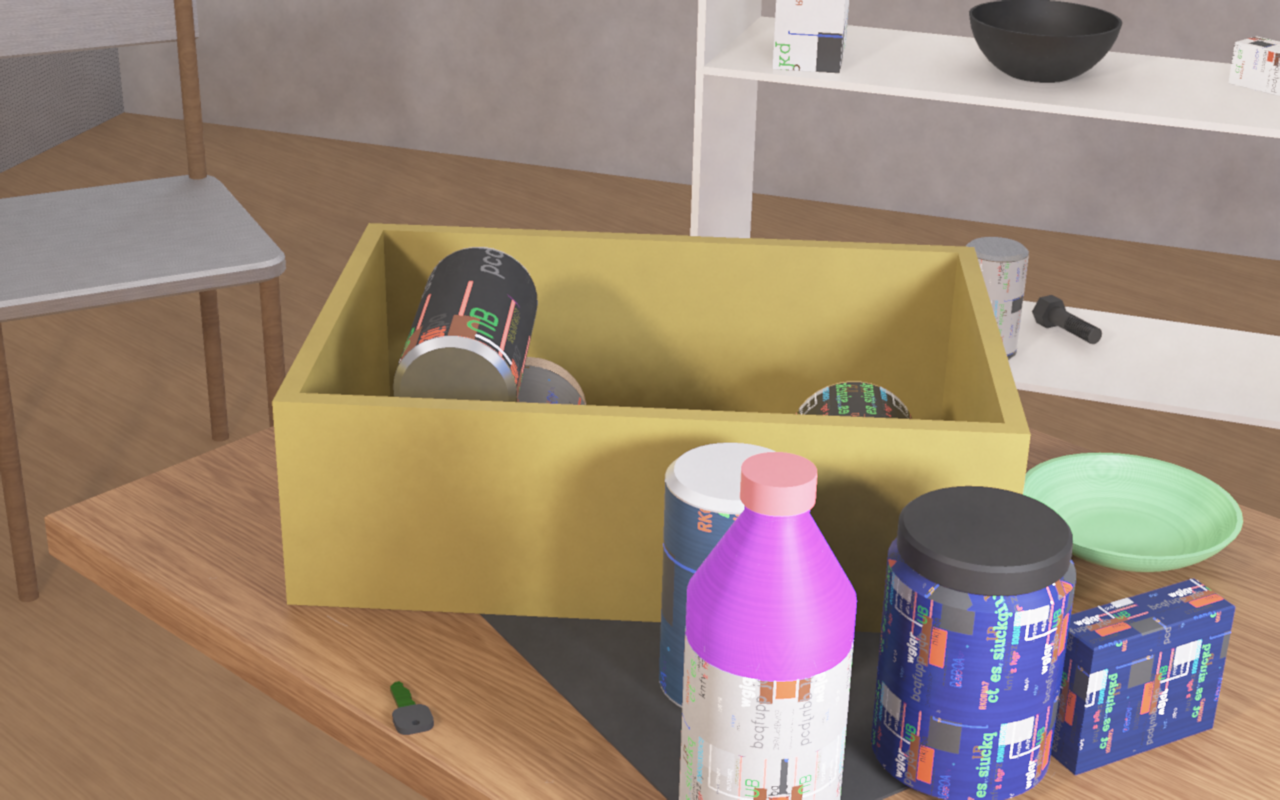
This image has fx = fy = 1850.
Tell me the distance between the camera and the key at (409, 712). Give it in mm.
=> 897
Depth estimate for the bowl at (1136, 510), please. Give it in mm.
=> 1094
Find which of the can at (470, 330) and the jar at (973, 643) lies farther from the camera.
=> can
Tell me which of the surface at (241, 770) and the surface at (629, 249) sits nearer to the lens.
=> surface at (629, 249)
